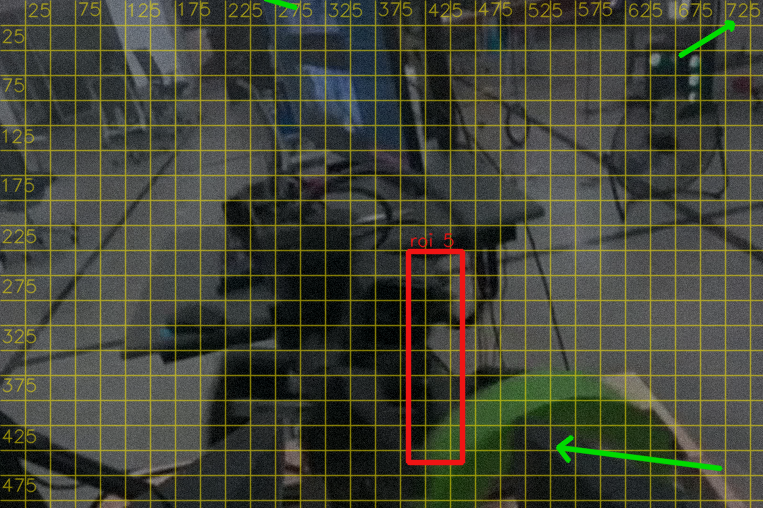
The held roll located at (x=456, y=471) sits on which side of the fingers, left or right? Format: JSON {"estimate": "right"}
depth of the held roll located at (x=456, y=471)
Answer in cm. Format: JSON {"estimate_cm": 25.1}
